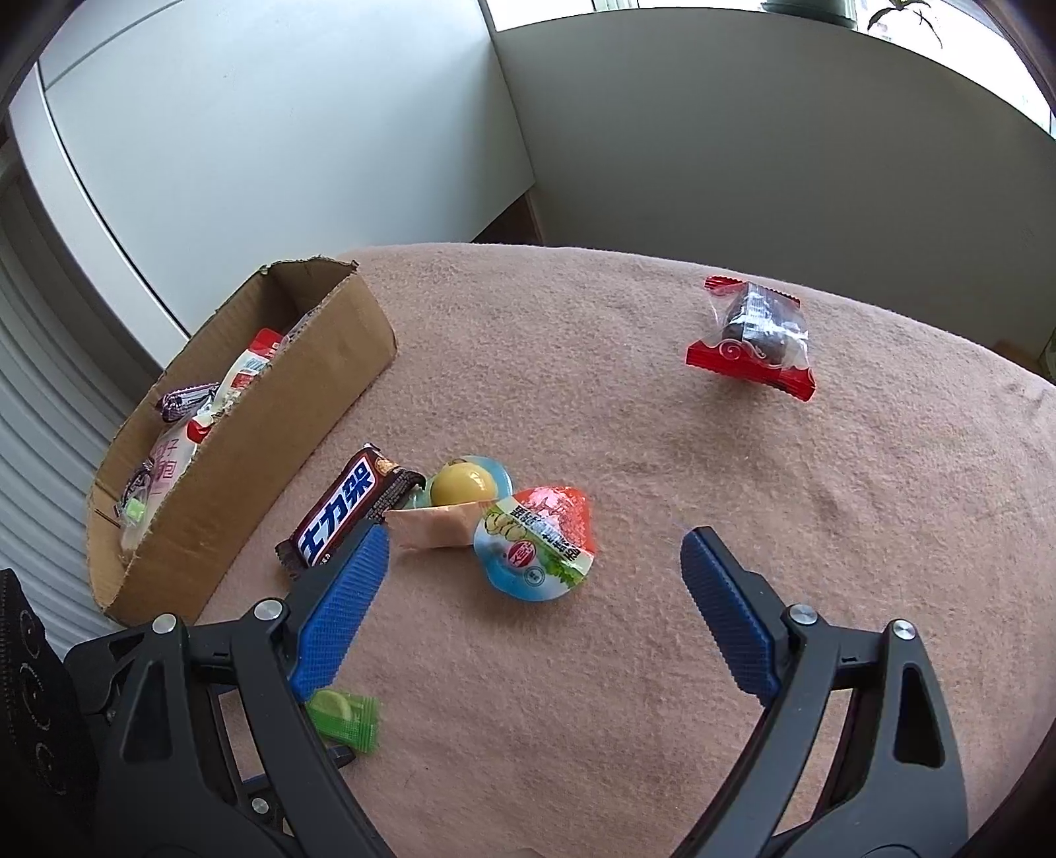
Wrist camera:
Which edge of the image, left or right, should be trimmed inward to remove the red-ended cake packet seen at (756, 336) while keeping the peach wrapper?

Right

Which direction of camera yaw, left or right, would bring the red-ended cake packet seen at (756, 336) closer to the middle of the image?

Right

